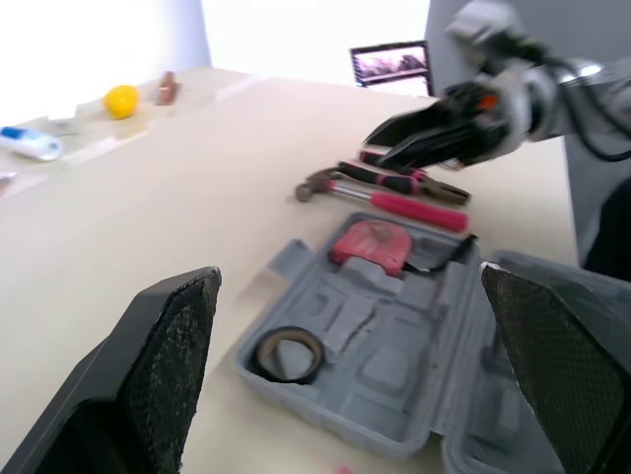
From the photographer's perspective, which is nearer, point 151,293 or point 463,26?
point 151,293

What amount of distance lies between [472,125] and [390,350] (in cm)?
18.0

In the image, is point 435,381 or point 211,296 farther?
point 435,381

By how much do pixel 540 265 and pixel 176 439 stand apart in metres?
0.302

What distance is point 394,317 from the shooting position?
0.865 feet

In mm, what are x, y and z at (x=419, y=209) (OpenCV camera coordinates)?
(102, -26, 386)

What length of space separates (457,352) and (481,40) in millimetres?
232

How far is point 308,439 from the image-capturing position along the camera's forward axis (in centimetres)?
20.4

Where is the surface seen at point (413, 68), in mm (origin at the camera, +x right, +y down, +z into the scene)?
(260, -449, 1040)

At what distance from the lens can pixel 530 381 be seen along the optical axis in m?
0.081

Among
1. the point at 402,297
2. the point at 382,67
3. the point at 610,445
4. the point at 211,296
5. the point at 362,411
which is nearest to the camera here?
the point at 610,445

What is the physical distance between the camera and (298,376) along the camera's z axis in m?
0.221

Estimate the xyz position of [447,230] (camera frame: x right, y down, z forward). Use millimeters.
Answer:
(125, -6, 374)

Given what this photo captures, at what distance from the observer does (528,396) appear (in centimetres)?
8.3

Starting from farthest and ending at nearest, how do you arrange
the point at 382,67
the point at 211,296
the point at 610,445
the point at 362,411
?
the point at 382,67, the point at 362,411, the point at 211,296, the point at 610,445

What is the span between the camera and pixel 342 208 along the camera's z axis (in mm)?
402

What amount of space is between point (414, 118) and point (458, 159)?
2.14 inches

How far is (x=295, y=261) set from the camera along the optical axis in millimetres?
303

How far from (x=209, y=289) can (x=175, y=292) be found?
18 mm

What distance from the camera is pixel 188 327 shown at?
3.14 inches

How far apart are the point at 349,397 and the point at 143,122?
584 mm

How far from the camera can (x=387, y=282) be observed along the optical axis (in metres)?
0.288

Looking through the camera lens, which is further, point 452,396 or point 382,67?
point 382,67
